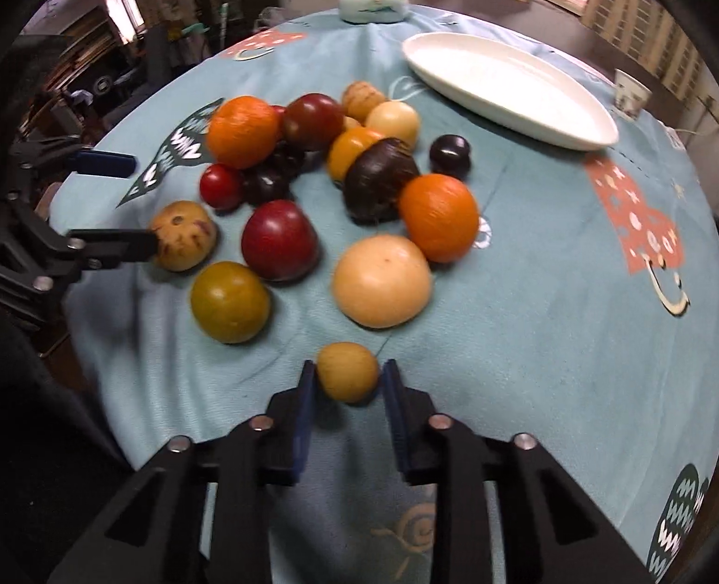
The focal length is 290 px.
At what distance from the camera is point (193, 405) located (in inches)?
4.71

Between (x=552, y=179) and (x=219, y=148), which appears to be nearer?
(x=219, y=148)

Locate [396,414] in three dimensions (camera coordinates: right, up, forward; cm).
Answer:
(1.2, -4.1, 8.8)

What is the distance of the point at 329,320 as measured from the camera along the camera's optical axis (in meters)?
0.137

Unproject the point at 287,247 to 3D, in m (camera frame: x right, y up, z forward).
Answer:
(-0.033, 0.020, 0.125)

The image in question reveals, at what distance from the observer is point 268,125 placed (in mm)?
136

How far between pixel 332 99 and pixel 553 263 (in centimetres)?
17.0

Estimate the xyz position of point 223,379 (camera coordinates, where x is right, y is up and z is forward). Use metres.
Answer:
(-0.068, -0.044, 0.126)

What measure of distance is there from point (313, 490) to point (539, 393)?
0.119 metres

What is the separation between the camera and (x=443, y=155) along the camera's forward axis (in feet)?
0.529

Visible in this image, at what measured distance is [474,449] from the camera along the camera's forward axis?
0.065 m

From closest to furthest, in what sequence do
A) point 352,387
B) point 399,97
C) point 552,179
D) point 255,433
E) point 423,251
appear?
point 255,433 < point 352,387 < point 423,251 < point 552,179 < point 399,97

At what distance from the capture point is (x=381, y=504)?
0.099m

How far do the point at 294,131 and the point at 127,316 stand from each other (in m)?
0.158

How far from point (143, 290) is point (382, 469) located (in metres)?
0.175

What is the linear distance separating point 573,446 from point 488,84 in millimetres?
334

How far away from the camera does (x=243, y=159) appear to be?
0.141 metres

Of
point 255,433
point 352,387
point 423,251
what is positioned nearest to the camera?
point 255,433

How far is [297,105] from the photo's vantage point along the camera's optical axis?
0.469 ft

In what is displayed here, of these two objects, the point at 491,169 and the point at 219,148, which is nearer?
the point at 219,148

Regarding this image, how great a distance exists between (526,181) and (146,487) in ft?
0.831

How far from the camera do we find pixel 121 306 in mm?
142

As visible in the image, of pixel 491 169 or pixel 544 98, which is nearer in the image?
pixel 491 169
